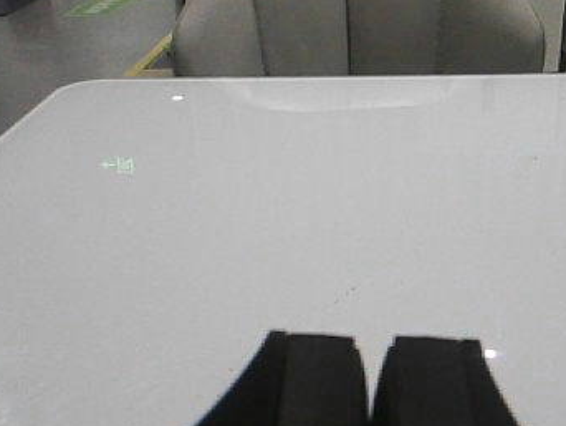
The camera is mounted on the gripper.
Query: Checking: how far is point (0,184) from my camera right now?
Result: 66.2 cm
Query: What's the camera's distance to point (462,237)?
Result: 53.3 cm
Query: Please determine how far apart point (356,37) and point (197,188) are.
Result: 59.5 cm
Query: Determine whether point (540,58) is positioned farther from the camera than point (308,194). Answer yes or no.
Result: Yes
